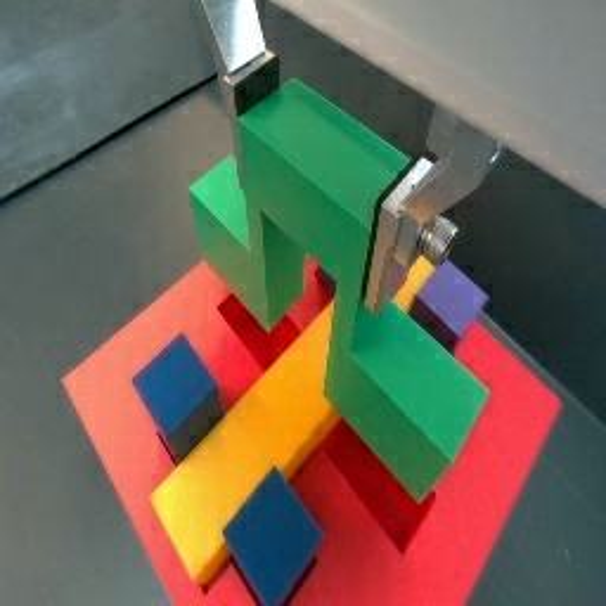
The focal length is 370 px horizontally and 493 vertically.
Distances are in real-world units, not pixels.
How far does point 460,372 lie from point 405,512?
4.45 inches

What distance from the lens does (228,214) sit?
0.194 metres

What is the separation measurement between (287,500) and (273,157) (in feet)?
0.341

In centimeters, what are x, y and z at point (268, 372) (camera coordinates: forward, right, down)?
(21.0, -1.6, 3.0)

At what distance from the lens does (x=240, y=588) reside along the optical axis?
0.188 metres

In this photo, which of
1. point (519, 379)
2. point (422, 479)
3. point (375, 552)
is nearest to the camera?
point (422, 479)

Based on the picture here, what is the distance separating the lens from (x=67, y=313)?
31.5cm

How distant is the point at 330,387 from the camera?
18.5 cm

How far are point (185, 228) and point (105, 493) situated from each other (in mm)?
189

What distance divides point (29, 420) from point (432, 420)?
28.6 cm

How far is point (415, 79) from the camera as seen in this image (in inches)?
2.88

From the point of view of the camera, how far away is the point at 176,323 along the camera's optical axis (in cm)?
25.4

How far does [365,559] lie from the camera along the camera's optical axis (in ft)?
0.640

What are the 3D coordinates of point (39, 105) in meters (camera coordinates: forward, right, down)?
(0.375, -0.264, -0.152)

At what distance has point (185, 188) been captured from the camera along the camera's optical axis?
38.5cm

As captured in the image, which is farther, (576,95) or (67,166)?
(67,166)

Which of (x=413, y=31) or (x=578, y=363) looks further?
(x=578, y=363)

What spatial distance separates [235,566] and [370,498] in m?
0.094

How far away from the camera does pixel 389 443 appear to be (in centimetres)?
16.5

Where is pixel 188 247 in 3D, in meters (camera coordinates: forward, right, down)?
(0.352, -0.103, -0.039)

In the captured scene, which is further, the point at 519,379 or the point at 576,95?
the point at 519,379

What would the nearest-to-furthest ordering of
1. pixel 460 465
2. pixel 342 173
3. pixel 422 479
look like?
pixel 342 173 → pixel 422 479 → pixel 460 465
